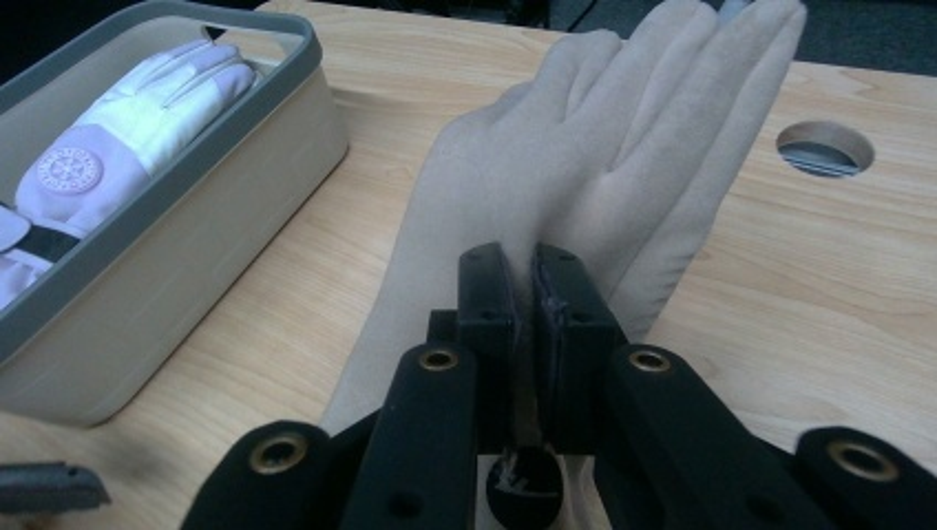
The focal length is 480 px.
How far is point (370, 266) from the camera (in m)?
0.289
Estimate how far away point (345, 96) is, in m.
0.398
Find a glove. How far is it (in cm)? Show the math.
Position in the image: (158, 107)
Edge pixels: (33, 227), (221, 47)
Size in pixels = sqrt((221 - 33)^2 + (227 - 47)^2) = 260 px
Actual size: about 16.1 cm
Depth = focal length * actual size / size in pixels = 480 * 16.1 / 260 = 29.7 cm
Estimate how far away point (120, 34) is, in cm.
35.8
